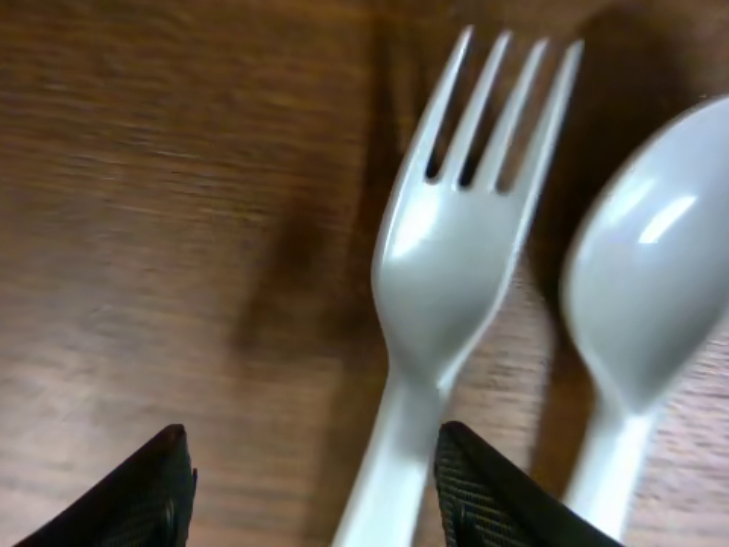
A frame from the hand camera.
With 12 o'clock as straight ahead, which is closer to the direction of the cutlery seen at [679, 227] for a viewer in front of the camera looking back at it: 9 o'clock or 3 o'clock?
9 o'clock

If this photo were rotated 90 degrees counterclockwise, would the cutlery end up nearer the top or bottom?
top

